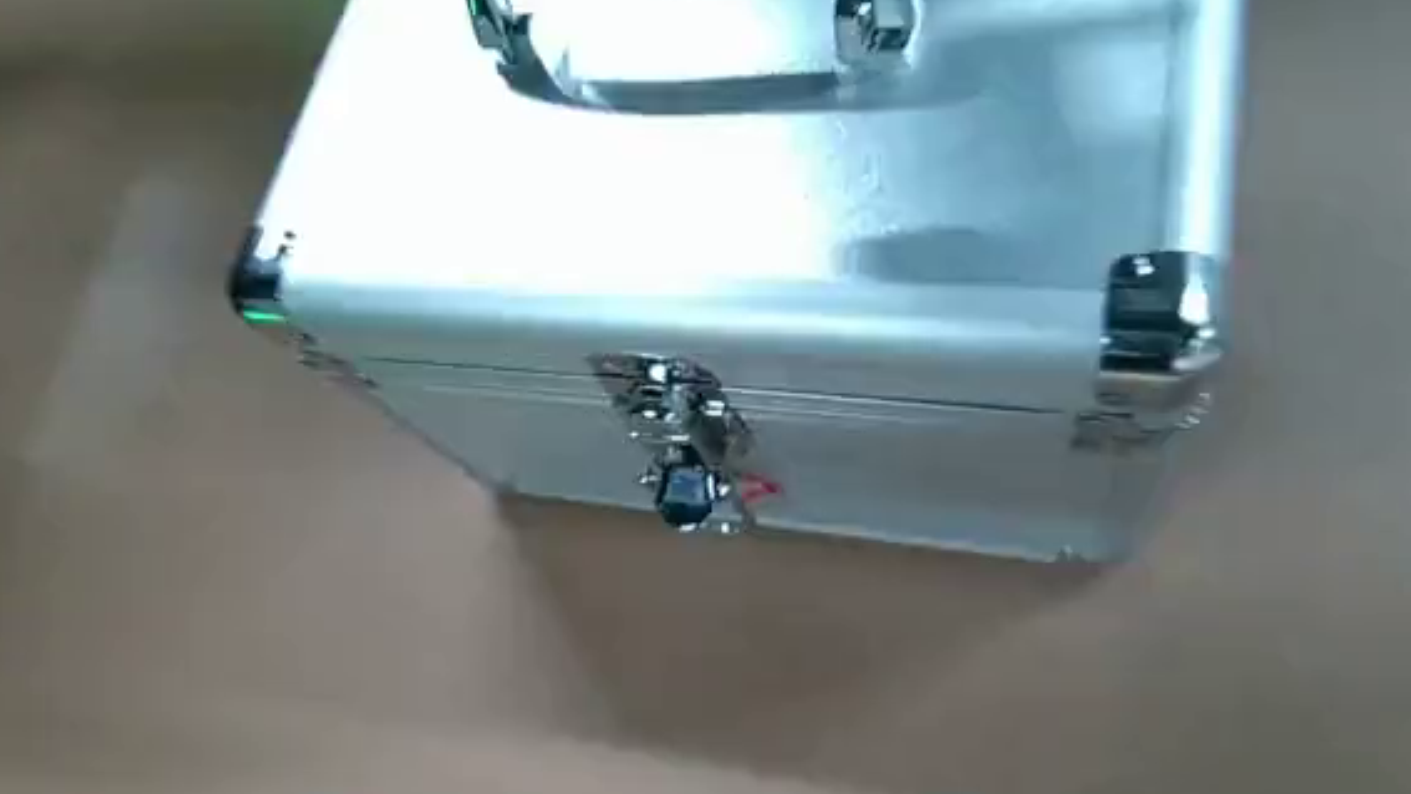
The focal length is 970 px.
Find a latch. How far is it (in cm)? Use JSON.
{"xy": [670, 404], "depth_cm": 24.6}
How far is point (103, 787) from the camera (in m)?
0.40
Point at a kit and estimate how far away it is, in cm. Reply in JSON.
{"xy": [742, 200], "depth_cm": 22.0}
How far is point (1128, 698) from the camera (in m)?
0.30
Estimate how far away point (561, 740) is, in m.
0.35
